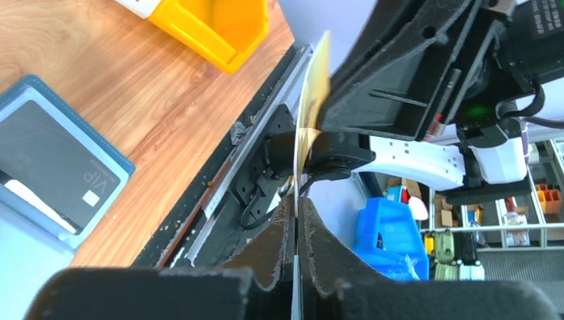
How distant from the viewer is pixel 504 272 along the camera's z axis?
400.1 centimetres

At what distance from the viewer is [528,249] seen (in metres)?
4.048

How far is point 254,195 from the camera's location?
450 mm

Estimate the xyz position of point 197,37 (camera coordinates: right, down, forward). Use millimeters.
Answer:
(-86, -125, 362)

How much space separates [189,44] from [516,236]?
4.916m

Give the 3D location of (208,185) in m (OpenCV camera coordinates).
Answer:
(-0.087, 0.030, 0.424)

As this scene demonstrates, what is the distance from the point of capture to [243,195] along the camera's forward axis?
441 millimetres

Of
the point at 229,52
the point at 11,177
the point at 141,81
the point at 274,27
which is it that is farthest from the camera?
the point at 274,27

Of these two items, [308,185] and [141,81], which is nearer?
[141,81]

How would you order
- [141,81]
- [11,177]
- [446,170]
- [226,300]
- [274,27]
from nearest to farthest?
1. [226,300]
2. [11,177]
3. [141,81]
4. [446,170]
5. [274,27]

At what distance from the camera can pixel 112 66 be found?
1.041 ft

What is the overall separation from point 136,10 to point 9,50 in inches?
4.03

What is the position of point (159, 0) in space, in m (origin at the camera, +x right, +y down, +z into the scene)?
(-0.108, -0.141, 0.315)

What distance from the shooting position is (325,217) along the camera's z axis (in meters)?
0.650

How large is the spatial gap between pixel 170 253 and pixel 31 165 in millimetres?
156

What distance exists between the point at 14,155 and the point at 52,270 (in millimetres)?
79

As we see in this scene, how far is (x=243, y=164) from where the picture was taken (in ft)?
1.493

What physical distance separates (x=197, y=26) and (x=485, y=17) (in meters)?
0.262

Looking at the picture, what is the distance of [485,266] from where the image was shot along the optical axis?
162.02 inches

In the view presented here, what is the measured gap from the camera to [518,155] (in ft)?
1.365

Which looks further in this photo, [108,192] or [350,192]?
[350,192]

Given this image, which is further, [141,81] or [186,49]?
[186,49]

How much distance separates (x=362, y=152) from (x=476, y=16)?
24.2cm
